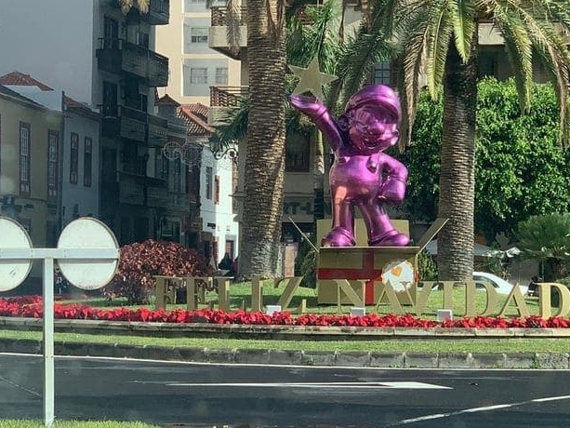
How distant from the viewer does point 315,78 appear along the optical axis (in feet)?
93.7

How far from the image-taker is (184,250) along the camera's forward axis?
29.9 m

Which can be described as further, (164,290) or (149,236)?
(149,236)

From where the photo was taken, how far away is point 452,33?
101 ft

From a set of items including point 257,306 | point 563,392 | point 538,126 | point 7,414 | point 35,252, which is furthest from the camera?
point 538,126

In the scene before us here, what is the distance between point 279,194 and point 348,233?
3.51m

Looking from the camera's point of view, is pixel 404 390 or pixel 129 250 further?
pixel 129 250

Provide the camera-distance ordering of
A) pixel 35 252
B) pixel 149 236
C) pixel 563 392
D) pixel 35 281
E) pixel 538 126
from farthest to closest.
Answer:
pixel 149 236 > pixel 35 281 > pixel 538 126 > pixel 563 392 > pixel 35 252

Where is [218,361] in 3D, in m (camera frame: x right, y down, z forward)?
(-0.91, 2.03, 22.55)

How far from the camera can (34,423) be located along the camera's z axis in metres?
12.4

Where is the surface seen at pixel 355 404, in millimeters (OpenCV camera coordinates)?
(666, 1794, 15447)

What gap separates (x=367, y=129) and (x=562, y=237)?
9.58 m

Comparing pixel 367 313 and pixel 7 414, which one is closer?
pixel 7 414

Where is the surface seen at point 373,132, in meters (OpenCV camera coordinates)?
(1.51, -1.39, 27.97)

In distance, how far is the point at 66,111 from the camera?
69.4 meters

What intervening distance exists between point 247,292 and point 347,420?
1626 cm

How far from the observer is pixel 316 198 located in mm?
54360

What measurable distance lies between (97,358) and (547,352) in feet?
20.4

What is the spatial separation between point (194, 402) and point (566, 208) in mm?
37191

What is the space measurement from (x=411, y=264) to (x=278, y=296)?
2.91 metres

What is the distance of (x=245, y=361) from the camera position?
73.3 feet

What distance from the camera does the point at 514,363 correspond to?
71.9ft

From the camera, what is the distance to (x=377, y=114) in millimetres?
28004
